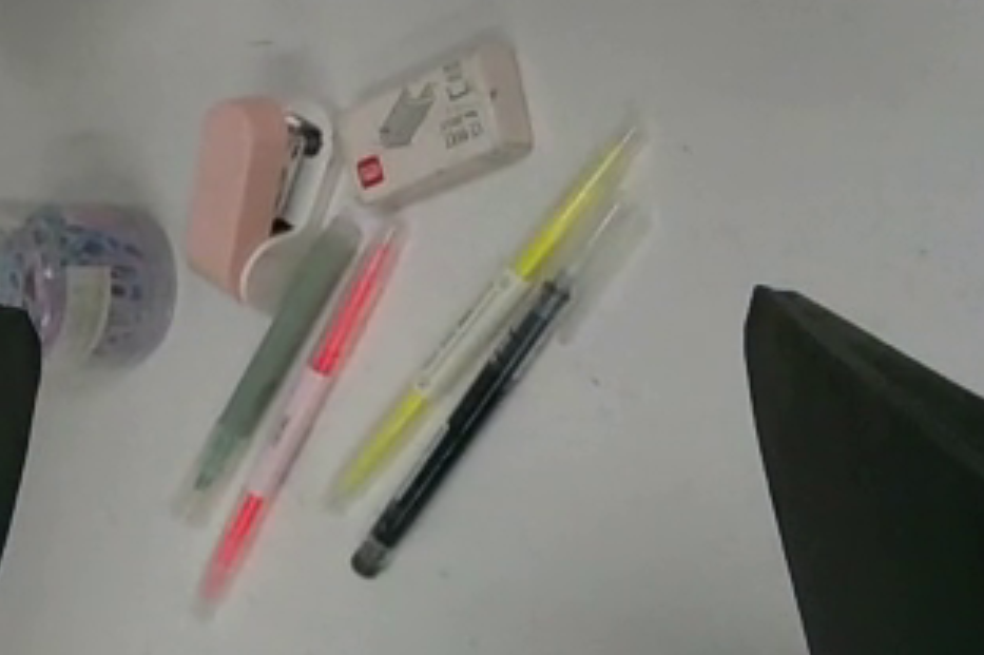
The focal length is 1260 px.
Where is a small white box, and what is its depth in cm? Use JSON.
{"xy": [444, 124], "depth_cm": 35.2}
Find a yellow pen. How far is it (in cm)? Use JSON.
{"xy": [495, 311], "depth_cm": 34.9}
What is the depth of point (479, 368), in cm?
35.8
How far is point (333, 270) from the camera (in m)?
0.385
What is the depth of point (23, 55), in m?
0.490
